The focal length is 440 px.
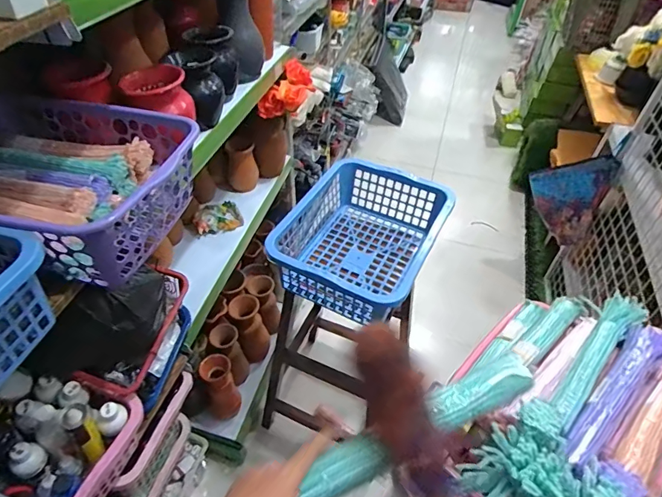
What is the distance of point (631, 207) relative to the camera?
4.891 feet

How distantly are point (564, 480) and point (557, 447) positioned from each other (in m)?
0.056

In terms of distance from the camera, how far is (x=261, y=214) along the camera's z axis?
57.53 inches

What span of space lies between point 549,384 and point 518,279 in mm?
1569

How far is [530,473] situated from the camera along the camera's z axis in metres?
0.592

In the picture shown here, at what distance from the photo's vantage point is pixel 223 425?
4.669 ft

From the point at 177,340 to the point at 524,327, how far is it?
736 millimetres

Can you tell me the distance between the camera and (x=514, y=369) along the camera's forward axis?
1.645ft

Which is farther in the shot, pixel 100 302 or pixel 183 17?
pixel 183 17

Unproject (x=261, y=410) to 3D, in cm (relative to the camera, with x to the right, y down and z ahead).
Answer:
(-24.0, 55.0, 147.9)

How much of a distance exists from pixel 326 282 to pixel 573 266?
1.346 meters

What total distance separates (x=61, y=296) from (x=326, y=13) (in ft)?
5.740

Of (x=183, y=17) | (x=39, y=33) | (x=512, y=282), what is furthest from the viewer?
(x=512, y=282)

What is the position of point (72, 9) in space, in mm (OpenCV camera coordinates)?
(-326, -301, 527)

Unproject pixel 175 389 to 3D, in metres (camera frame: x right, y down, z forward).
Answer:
(-0.380, 0.344, 1.042)

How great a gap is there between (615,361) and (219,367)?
98.4 centimetres

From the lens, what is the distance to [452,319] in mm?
2401

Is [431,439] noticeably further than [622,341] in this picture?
No

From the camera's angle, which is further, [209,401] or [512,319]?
[209,401]

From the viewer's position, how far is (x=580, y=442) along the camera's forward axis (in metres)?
0.698

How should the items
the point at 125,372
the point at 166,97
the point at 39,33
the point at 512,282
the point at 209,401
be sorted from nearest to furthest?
the point at 39,33, the point at 166,97, the point at 125,372, the point at 209,401, the point at 512,282

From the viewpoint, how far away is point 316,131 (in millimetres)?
2088

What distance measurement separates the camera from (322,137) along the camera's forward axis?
228.7 centimetres
